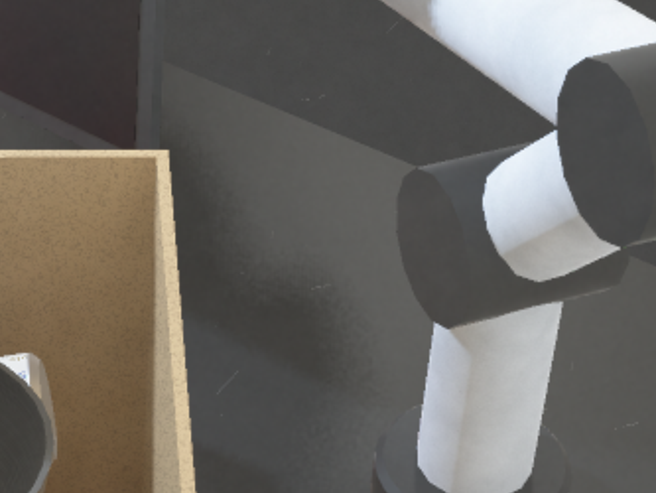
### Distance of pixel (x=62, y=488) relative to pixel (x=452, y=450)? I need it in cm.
about 20 centimetres

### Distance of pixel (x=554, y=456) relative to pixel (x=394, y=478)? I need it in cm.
about 8 centimetres

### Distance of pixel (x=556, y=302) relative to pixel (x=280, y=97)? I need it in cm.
about 157 centimetres

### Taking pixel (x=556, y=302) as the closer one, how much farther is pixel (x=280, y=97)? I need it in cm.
about 155 centimetres

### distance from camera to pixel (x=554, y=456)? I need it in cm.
about 128 centimetres

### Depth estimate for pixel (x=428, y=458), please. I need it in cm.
about 125 centimetres

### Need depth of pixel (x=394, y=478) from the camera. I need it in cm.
about 126 centimetres

